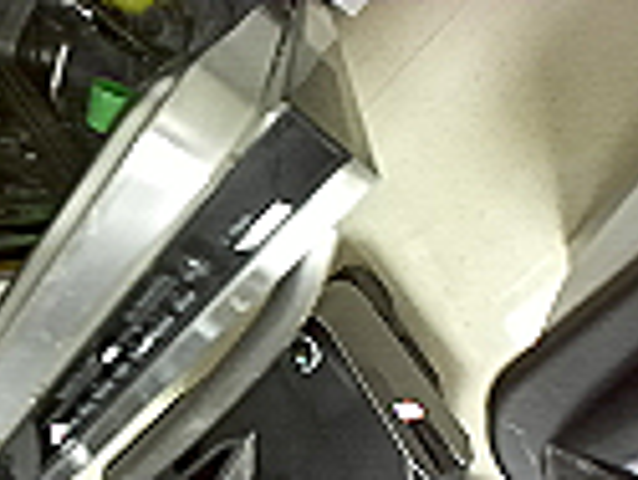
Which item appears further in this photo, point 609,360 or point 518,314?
point 518,314

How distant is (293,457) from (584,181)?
0.63 metres

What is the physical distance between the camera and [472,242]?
0.82 m

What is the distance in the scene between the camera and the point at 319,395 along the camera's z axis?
2.122ft

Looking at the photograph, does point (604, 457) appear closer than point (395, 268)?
Yes

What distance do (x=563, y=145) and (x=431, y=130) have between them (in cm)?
22.0

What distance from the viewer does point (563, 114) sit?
734 millimetres

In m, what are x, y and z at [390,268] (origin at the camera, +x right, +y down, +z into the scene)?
(0.138, 0.054, 0.886)

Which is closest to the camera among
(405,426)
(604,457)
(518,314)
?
(604,457)

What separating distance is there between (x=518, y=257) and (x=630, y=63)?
344 mm

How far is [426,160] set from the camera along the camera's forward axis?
0.83m

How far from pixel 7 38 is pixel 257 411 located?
2.339ft

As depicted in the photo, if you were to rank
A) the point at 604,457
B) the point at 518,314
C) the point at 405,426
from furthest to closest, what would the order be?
1. the point at 518,314
2. the point at 405,426
3. the point at 604,457

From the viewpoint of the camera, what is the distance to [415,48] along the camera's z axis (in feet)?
2.68

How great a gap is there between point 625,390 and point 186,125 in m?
0.24

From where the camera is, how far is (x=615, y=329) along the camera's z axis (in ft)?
0.71

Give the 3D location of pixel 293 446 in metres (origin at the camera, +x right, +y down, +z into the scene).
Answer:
(-0.037, 0.300, 0.670)

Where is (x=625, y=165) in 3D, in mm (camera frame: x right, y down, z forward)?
(481, -117, 707)

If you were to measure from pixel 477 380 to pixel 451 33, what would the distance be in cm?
62.4

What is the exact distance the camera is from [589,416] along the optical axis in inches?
8.64

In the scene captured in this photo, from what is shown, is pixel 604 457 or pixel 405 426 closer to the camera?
pixel 604 457

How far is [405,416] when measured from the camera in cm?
62.3

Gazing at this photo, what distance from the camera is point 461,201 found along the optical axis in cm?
81.6
